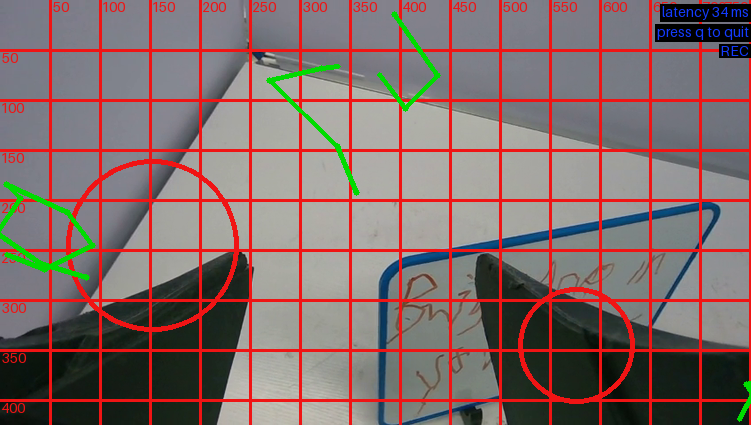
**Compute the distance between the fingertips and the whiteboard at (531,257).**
Around 18.2 cm, I'd say.

